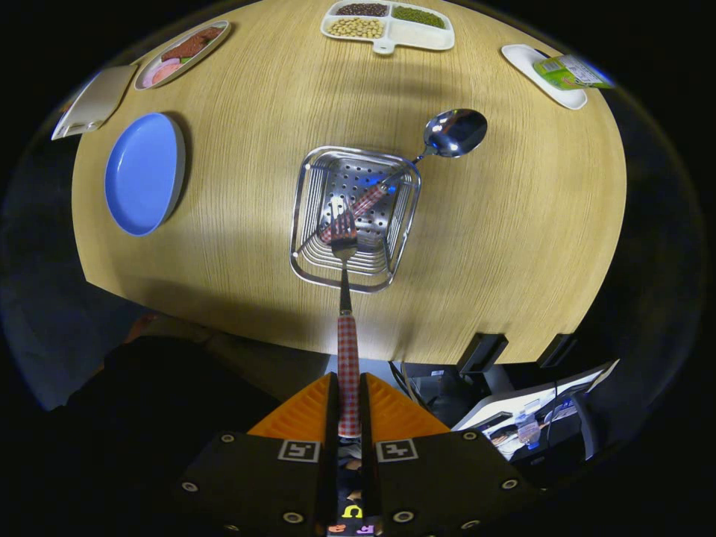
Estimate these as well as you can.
distance camera pixel 219,198
No need to be exact.
Answer: 245 mm.
distance camera pixel 238,333
No need to be exact.
Answer: 342 mm.
distance camera pixel 382,294
No need to be exact.
Answer: 283 mm.
distance camera pixel 324,205
No need to be exact.
Answer: 228 mm.
distance camera pixel 306,403
No need to be exact.
Answer: 99 mm.
distance camera pixel 391,403
No need to be exact.
Answer: 97 mm.
